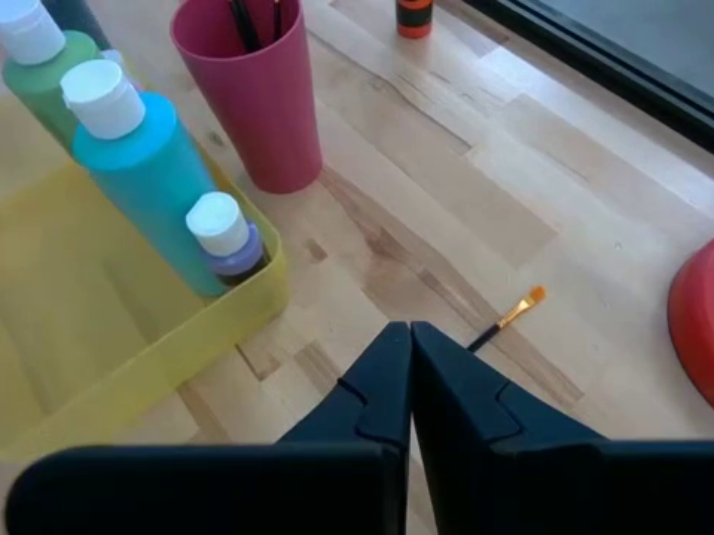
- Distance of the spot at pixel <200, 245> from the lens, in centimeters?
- 26 cm
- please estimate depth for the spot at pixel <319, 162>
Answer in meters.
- 0.37 m
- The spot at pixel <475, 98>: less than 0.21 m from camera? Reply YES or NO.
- NO
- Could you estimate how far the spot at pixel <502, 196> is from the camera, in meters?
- 0.35 m
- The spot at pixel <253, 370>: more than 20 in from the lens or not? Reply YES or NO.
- NO
